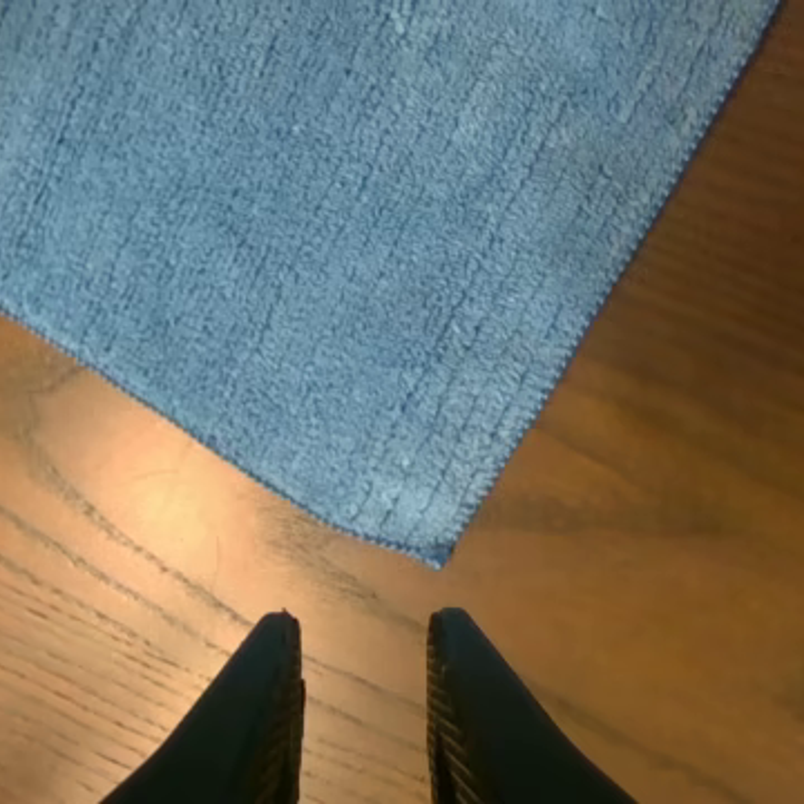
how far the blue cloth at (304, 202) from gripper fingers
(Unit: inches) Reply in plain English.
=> Straight-line range from the fingertips to the blue cloth at (304, 202): 5 in.
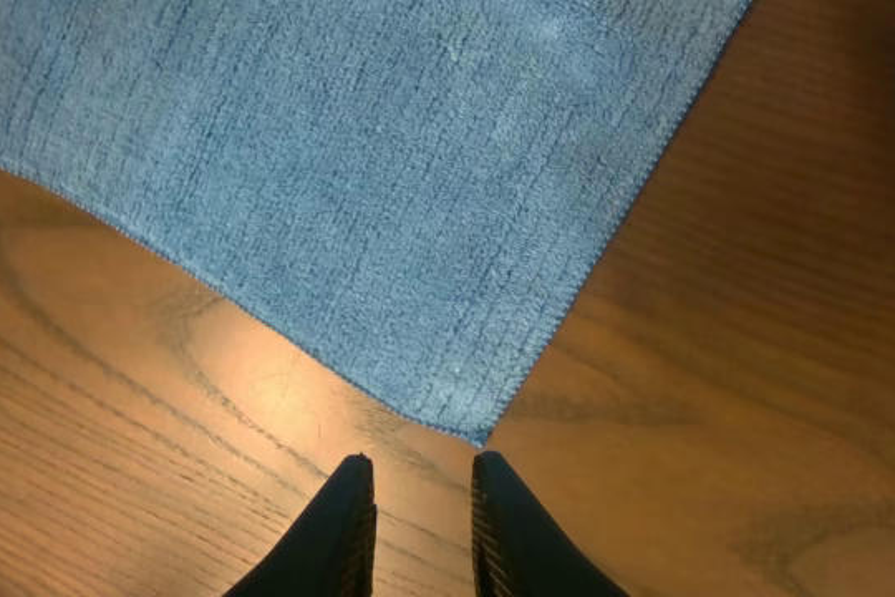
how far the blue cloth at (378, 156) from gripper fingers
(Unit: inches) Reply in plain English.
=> Straight-line range from the fingertips to the blue cloth at (378, 156): 5 in.
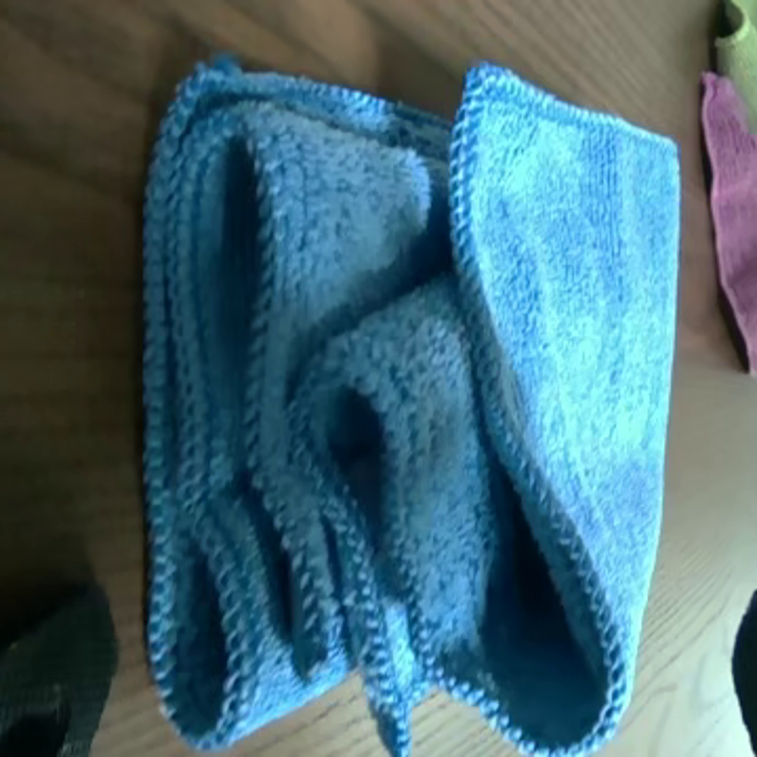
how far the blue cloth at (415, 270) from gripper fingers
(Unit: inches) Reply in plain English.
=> Straight-line range from the fingertips to the blue cloth at (415, 270): 2 in.
